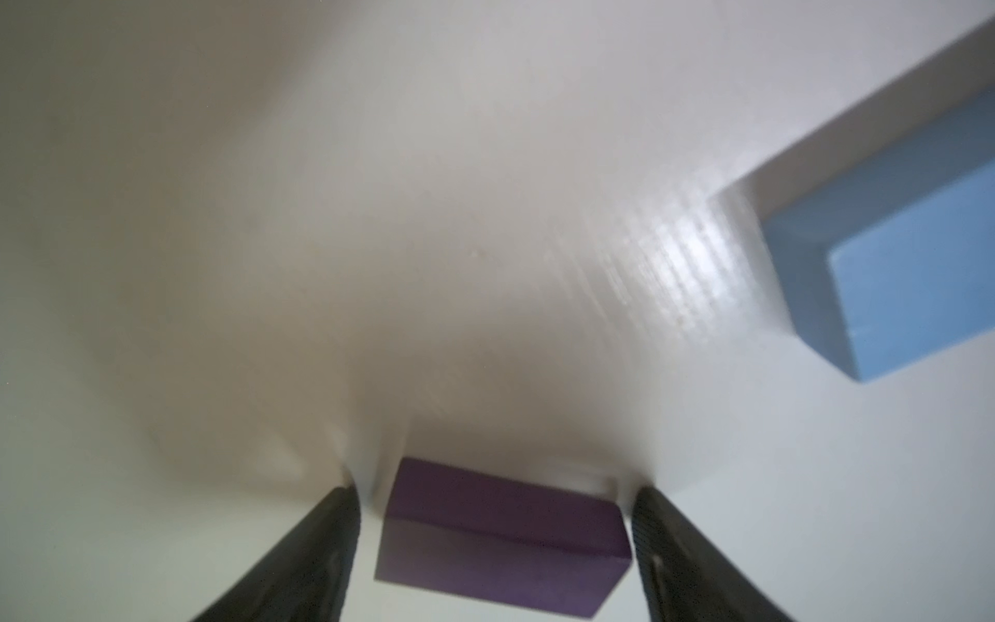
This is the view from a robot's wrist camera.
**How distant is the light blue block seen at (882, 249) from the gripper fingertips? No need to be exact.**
9 centimetres

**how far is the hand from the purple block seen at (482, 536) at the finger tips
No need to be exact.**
2 centimetres

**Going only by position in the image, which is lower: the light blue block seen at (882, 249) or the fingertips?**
the fingertips

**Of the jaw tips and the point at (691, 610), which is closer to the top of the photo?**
the jaw tips

